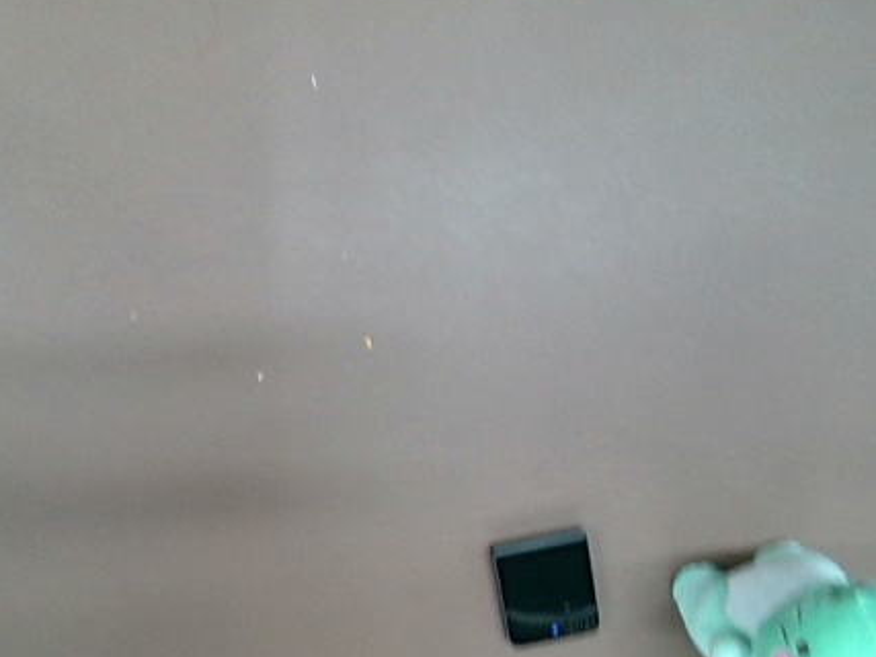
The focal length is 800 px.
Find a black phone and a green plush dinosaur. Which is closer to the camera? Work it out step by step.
Black phone: pixel (544, 569), depth: about 60.0 cm
Green plush dinosaur: pixel (846, 655), depth: about 44.4 cm
Depths: 44.4 < 60.0
Closer to the camera: green plush dinosaur
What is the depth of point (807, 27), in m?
0.53
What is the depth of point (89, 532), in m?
0.59
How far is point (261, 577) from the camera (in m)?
0.60
